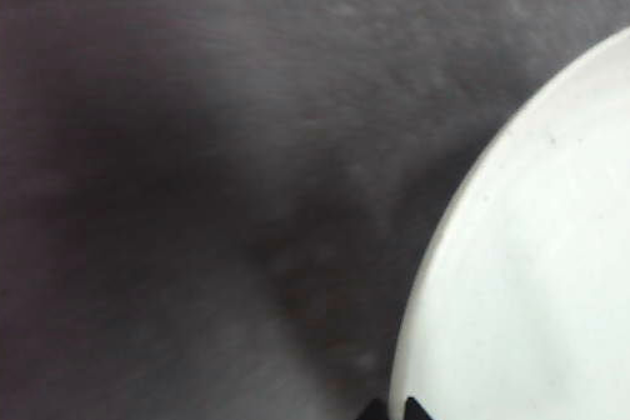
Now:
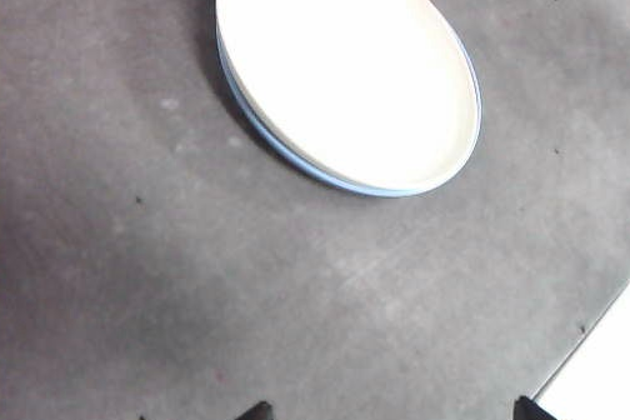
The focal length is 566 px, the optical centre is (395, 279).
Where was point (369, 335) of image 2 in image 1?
out of view
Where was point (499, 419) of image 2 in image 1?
out of view
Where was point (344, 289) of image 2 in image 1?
out of view
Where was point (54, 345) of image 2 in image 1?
out of view
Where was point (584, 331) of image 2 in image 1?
out of view
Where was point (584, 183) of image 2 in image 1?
out of view
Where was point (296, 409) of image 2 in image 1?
out of view
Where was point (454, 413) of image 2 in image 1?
out of view
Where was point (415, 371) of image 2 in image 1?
out of view
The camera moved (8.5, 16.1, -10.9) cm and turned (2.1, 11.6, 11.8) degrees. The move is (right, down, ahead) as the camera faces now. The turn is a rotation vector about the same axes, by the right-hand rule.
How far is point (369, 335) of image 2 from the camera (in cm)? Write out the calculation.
Same point in image 1: out of view, so can't triangulate
Estimated depth ≈ 36.4 cm
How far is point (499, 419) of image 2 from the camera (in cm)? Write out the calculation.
Same point in image 1: out of view, so can't triangulate
Estimated depth ≈ 38.9 cm
